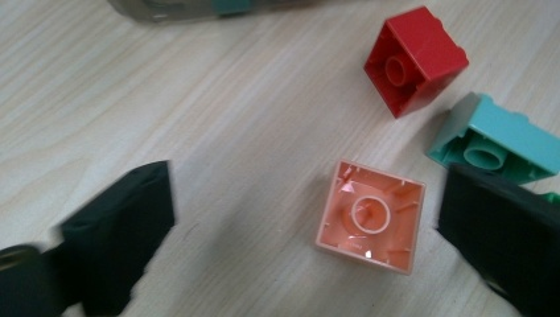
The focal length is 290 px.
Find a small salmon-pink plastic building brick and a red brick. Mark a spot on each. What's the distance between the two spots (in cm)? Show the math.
Small salmon-pink plastic building brick: at (369, 215), depth: about 11.3 cm
Red brick: at (415, 60), depth: about 10.9 cm
Gap across the image: about 6.2 cm
Depth gap = 11.3 - 10.9 = 0.4 cm
Straight-line distance = sqrt(gap across the image^2 + depth gap^2) = sqrt(6.2^2 + 0.4^2) = 6.2 cm
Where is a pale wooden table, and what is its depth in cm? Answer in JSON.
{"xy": [198, 132], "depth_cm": 13.3}
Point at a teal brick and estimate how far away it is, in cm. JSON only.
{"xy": [495, 141], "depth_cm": 9.9}
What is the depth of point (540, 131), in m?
0.100
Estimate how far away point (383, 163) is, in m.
0.128
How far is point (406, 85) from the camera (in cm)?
12.4
